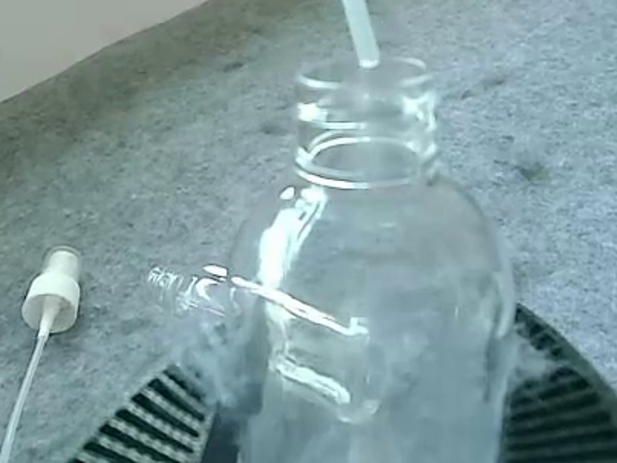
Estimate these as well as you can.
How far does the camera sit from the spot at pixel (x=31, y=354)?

29.8 cm

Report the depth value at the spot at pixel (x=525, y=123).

41.1 cm

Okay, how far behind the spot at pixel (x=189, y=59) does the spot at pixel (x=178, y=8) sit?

8.3 cm

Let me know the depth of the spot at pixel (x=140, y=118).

46.5 cm

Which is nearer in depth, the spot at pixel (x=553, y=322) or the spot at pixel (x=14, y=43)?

the spot at pixel (x=553, y=322)

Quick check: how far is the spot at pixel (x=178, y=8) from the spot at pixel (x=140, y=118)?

20.0 cm

